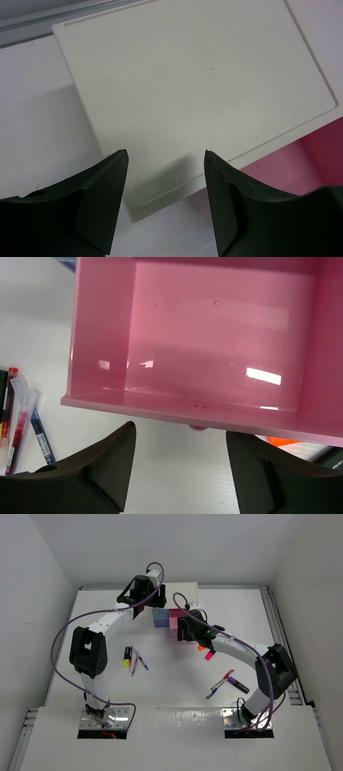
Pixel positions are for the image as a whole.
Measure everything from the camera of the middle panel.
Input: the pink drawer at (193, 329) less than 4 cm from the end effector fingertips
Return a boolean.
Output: False
